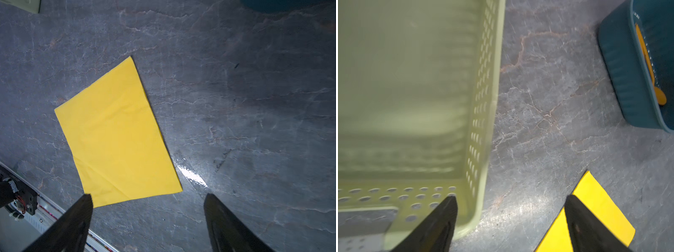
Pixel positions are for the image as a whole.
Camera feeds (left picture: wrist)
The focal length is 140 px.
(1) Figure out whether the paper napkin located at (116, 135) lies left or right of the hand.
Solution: left
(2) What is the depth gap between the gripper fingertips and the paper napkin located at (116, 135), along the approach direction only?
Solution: approx. 14.4cm
